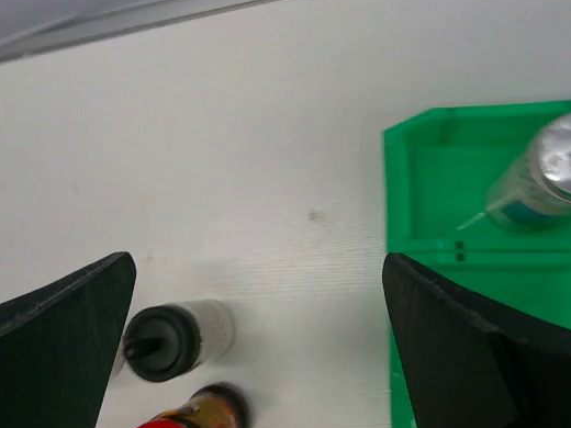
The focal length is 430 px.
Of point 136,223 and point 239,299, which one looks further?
point 136,223

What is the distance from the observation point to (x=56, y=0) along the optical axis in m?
0.526

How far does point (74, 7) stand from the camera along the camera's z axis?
54.1 centimetres

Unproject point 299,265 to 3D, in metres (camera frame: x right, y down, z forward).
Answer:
(0.014, 0.052, 0.442)

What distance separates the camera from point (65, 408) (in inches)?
3.98

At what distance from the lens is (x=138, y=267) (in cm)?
47.7

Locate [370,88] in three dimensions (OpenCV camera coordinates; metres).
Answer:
(0.090, -0.133, 0.455)

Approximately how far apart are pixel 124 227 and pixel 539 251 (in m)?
0.411

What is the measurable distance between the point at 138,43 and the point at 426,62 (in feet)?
1.117

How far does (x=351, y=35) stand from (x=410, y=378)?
0.424 metres

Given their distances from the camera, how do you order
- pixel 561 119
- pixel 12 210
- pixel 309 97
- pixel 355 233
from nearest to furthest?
pixel 561 119 < pixel 355 233 < pixel 309 97 < pixel 12 210

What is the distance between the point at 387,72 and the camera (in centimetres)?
45.4

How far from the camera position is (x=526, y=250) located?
13.17 inches

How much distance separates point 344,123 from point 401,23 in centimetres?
12.5

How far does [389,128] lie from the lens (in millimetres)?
406

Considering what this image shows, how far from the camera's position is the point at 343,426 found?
0.411 meters

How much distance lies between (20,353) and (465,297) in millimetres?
96

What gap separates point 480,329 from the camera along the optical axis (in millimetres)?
81

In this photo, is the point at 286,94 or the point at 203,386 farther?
the point at 286,94

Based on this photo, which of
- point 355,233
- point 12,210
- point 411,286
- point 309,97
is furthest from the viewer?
point 12,210

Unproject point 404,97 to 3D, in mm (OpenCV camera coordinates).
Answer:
(123, -121, 446)

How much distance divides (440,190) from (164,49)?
358 mm

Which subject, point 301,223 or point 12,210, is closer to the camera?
point 301,223
